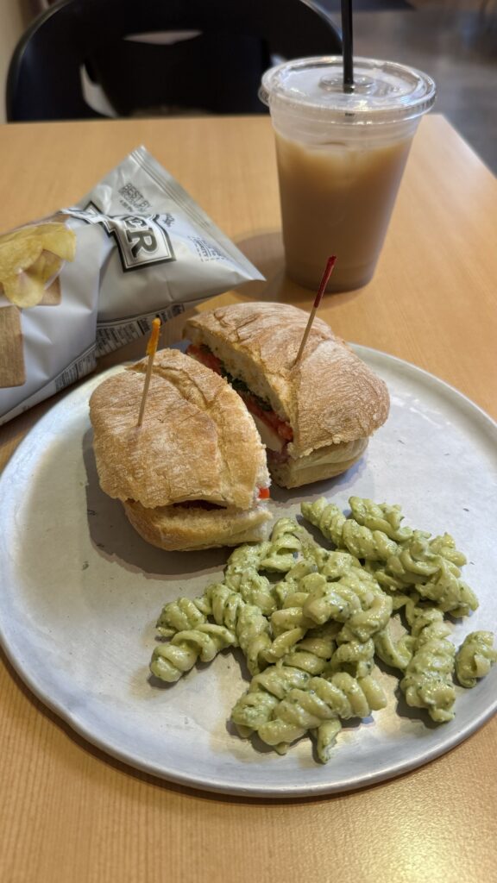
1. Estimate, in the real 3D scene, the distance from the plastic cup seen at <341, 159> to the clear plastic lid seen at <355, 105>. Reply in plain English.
The actual distance between the plastic cup seen at <341, 159> and the clear plastic lid seen at <355, 105> is close to 3.0 cm.
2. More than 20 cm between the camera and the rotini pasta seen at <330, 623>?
Yes.
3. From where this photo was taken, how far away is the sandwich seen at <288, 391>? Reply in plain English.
The estimated depth of the sandwich seen at <288, 391> from the camera is 44.2 cm.
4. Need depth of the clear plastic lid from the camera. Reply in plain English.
From the viewpoint of this photo, the clear plastic lid is 49.2 cm away.
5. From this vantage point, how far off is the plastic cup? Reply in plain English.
Along the camera's viewing axis, the plastic cup is 50.7 cm out.
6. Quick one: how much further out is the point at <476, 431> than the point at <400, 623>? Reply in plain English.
The front-to-back separation from the point at <400, 623> back to the point at <476, 431> is 8.0 cm.
